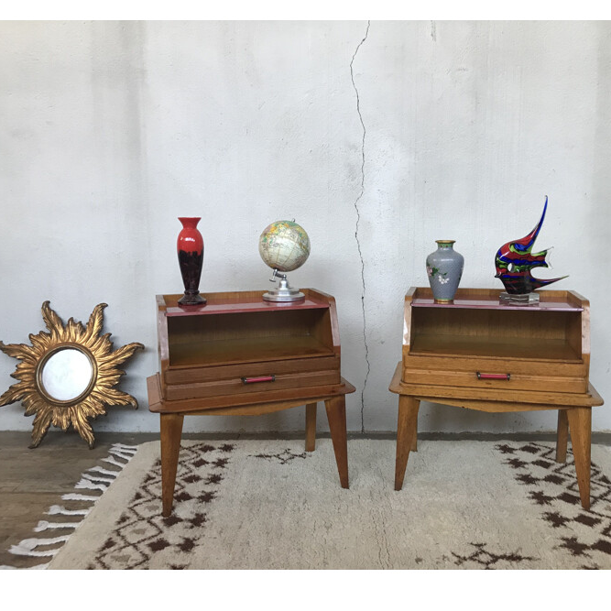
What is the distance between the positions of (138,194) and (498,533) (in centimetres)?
255

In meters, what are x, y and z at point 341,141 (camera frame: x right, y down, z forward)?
(0.20, -0.92, 3.50)

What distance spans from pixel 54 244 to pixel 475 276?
243cm

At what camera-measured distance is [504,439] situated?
139 inches

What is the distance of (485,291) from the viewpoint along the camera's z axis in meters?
3.07

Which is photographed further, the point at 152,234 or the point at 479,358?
the point at 152,234

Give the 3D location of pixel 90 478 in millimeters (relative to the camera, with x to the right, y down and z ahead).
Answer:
(-1032, 831, 3064)

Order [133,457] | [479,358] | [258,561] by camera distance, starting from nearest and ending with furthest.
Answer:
[258,561]
[479,358]
[133,457]

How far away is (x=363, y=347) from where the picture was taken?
3675 mm

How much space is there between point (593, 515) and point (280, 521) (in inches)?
51.4

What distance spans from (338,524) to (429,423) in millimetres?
1304

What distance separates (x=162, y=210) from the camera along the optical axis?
359cm

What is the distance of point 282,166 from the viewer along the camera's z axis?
3527mm

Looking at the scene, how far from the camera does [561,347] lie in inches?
113

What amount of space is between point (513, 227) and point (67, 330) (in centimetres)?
261

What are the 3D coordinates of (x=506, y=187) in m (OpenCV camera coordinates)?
(1.13, -0.67, 3.49)

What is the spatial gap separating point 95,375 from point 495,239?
240cm

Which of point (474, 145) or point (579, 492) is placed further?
point (474, 145)

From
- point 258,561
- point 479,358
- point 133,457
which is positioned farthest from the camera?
point 133,457

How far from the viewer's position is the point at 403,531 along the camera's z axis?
2480 mm

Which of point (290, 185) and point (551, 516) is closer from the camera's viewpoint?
point (551, 516)

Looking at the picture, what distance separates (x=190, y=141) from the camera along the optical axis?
11.6 feet

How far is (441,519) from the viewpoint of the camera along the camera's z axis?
258 cm
